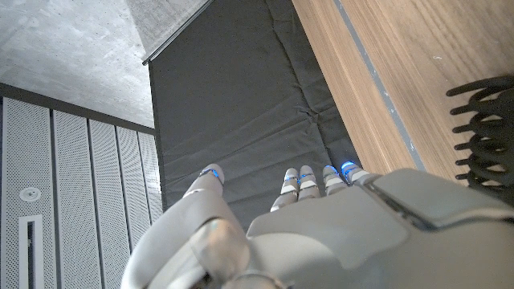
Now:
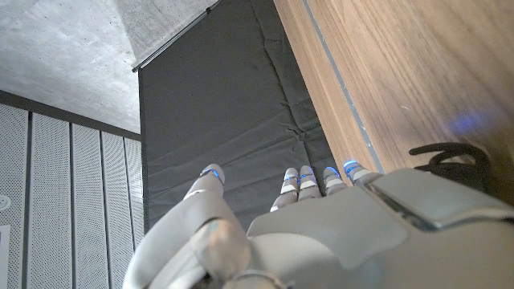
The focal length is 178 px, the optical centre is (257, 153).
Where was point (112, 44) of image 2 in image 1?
[122, 38]
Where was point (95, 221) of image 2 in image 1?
[115, 209]
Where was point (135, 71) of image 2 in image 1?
[145, 64]
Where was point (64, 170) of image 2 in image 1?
[85, 163]
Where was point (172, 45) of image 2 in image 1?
[180, 35]
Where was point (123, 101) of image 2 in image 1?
[135, 95]
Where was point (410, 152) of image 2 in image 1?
[447, 94]
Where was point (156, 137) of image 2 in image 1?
[169, 128]
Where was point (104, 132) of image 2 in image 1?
[118, 127]
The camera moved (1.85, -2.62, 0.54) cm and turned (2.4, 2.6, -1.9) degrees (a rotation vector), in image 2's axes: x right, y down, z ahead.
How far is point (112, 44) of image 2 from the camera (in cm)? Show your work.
In image 1: (122, 38)
Lens distortion: small, but non-square pixels can throw off triangulation
Depth: about 97.3 cm
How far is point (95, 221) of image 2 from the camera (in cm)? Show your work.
In image 1: (115, 209)
Lens distortion: small, but non-square pixels can throw off triangulation
Depth: about 124.5 cm
